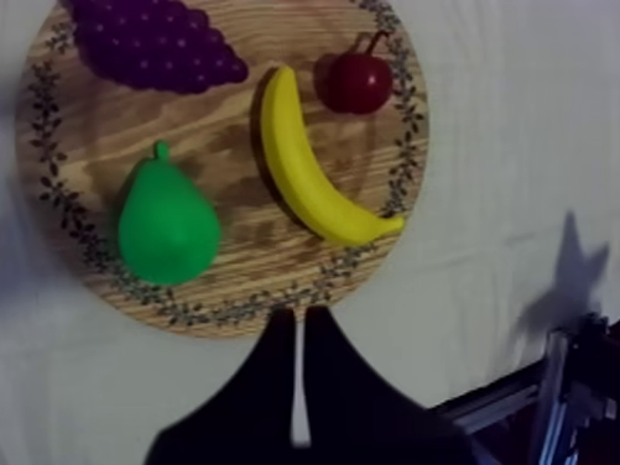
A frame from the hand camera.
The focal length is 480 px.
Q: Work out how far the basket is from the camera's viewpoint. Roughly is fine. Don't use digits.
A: not in the image
Q: Estimate depth: the banana. Roughly is fine. Don't use digits.
A: thirty-six centimetres
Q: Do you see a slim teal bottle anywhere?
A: no
Q: Any board in view?
A: yes
Q: Could you check which is nearer to the camera, the pear or point (457, 299)?
A: the pear
